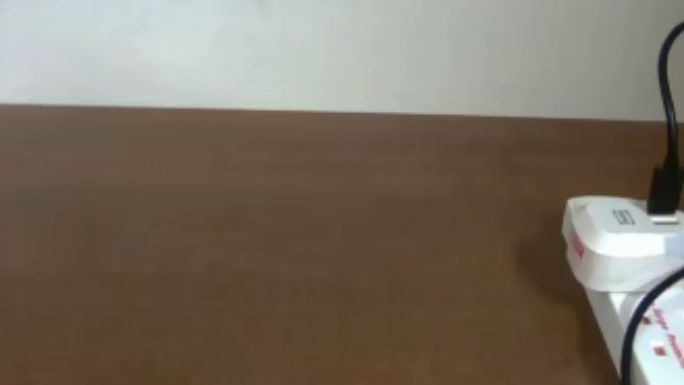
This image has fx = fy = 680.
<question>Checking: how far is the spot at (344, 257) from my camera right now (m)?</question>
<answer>0.427 meters</answer>
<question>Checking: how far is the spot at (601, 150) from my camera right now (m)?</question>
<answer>0.566 meters</answer>
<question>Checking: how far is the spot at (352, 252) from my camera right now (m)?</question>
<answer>0.432 meters</answer>
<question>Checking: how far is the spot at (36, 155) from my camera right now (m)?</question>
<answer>0.550 meters</answer>
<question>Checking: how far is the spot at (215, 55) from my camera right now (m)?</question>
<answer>0.610 meters</answer>
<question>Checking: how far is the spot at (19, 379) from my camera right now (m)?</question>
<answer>0.335 meters</answer>
